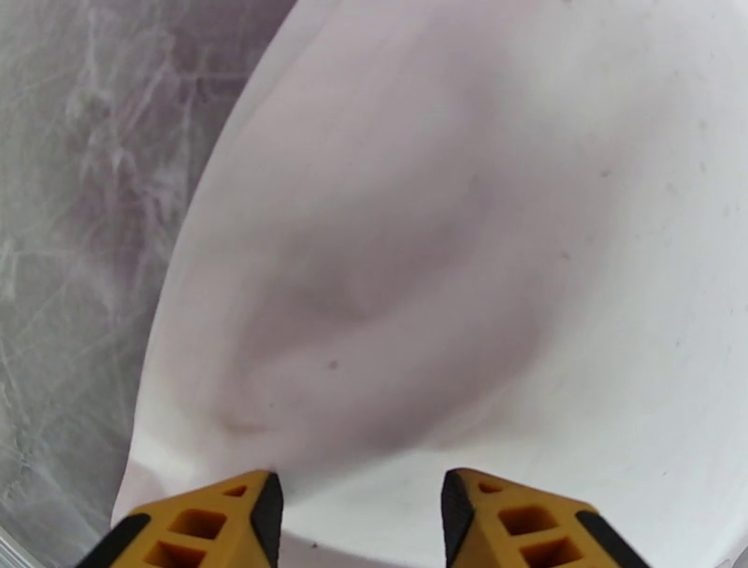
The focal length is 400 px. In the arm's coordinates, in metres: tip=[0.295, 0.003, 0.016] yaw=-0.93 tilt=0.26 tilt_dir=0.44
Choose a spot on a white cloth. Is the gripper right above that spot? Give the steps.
White cloth: pixel (463, 239)
Going straight down, the gripper lands at: (369, 458)
Offset right in the picture ≈ 0.021 m
Offset up in the picture ≈ 0.059 m
Picture right, in the arm's axes = (cos(yaw), sin(yaw)) = (cos(-0.93), sin(-0.93)) = (0.598, -0.802)
Picture up, in the arm's axes = (-sin(yaw), cos(yaw)) = (0.802, 0.598)
Move = offset right × picture right + offset up × picture up = 0.021 × (0.598, -0.802) + 0.059 × (0.802, 0.598) = (0.060, 0.018) m
New position = tip + move = (0.295, 0.003) + (0.060, 0.018) = (0.355, 0.021) m
Length of the move = √(0.060² + 0.018²) = 0.063 m
Lined up (within 0.02 m)? 0.063 ≥ 0.02, so no
